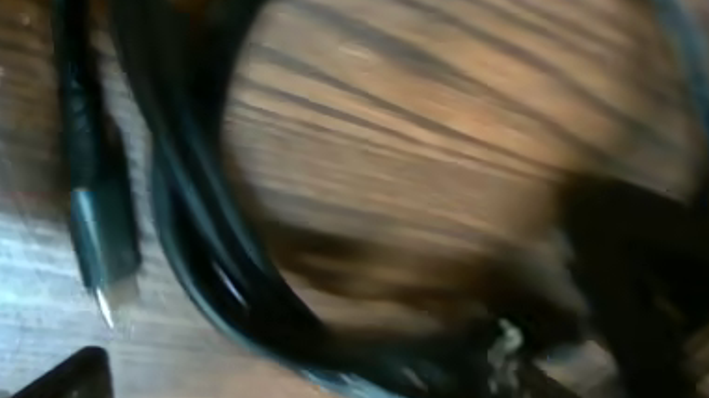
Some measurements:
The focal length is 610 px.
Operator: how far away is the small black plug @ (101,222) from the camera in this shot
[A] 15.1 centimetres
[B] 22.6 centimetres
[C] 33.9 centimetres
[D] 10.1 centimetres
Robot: [D]
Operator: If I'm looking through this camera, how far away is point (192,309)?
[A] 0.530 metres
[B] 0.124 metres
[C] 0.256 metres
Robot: [B]
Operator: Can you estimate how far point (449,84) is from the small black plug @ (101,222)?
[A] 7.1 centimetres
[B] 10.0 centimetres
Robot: [A]
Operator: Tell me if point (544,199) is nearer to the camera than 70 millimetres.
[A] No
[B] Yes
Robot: [A]
